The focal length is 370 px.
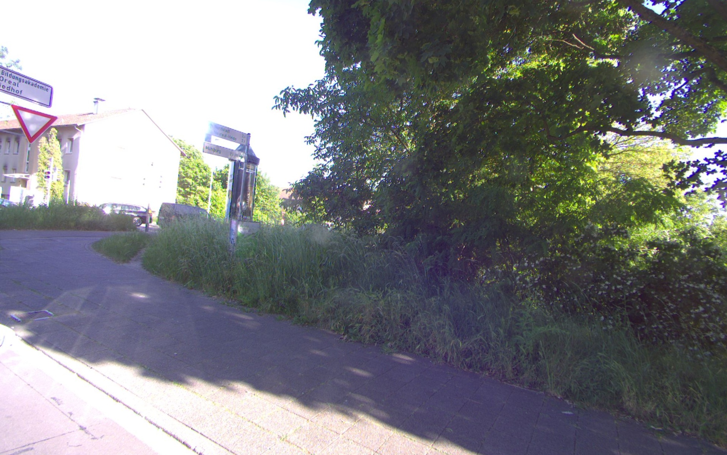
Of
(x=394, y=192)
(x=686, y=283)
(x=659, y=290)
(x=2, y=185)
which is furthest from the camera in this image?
(x=2, y=185)

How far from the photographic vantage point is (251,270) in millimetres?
6995

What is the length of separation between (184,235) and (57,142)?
2849 centimetres

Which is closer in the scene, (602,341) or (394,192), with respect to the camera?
(602,341)

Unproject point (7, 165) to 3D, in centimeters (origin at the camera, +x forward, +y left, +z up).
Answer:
(3815, 3648, 710)

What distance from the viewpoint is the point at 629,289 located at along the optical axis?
576cm

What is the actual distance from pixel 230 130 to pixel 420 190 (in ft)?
13.3

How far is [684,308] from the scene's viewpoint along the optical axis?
5711 millimetres

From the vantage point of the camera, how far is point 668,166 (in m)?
6.78

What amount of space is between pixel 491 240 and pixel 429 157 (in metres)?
1.90

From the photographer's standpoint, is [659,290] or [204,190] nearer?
[659,290]

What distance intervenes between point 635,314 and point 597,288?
676 mm

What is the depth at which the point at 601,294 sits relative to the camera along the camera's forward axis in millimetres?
6031

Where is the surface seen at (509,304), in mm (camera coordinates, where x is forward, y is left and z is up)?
(5755, -2220, -986)

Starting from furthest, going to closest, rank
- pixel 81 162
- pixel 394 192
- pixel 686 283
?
pixel 81 162
pixel 394 192
pixel 686 283

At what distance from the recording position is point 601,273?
24.2 ft

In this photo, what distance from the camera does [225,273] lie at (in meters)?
6.65

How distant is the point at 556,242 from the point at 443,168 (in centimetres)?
251

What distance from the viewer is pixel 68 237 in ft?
35.8

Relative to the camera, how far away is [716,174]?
254 inches

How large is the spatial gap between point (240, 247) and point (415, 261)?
3.85 m

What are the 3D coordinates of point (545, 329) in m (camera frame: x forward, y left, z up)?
(4.78, -2.31, -1.13)

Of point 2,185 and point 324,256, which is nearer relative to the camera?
point 324,256
